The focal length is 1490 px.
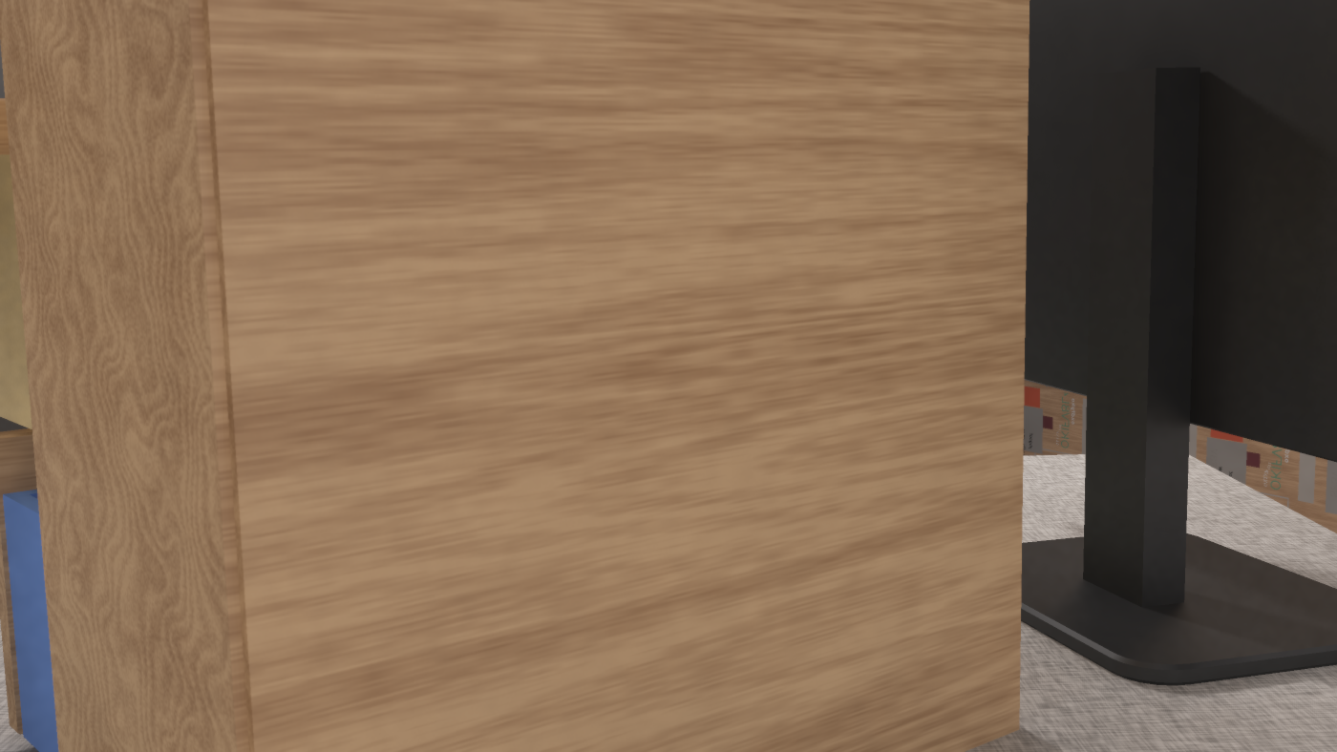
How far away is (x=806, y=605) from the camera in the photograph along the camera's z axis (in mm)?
540

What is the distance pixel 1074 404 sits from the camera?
423.4 centimetres

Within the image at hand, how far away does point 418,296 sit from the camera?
0.426 meters

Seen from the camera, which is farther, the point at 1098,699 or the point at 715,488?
the point at 1098,699

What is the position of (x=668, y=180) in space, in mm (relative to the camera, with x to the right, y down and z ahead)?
(0, -63, 480)

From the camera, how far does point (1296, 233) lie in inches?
26.48

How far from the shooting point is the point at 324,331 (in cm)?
40.9

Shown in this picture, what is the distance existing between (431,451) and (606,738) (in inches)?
4.72

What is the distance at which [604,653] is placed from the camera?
0.482 meters

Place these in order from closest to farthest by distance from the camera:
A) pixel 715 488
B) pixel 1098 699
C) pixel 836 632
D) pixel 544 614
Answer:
1. pixel 544 614
2. pixel 715 488
3. pixel 836 632
4. pixel 1098 699

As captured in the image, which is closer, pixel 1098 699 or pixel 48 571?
pixel 48 571

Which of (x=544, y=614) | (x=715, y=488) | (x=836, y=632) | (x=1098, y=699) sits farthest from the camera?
(x=1098, y=699)

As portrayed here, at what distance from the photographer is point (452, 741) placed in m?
0.448

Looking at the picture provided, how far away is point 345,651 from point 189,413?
0.261 feet

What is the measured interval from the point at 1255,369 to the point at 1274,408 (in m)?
0.022

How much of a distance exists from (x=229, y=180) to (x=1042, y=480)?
2.718ft

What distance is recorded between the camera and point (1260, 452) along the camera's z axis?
3.734m

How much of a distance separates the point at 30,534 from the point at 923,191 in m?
0.370

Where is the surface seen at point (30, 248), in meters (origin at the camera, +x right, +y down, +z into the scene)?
(-0.216, -0.043, 0.505)

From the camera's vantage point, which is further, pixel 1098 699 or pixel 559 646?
pixel 1098 699

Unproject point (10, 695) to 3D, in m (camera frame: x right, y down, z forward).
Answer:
(-0.276, 0.134, 0.626)

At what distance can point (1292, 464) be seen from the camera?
365.9cm

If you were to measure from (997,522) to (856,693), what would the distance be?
0.320ft
